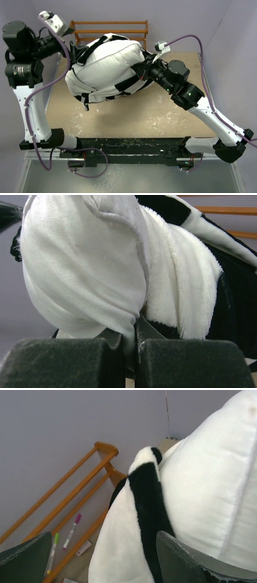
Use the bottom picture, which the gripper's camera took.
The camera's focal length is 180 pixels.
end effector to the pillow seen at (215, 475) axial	2 in
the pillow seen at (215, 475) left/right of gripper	right
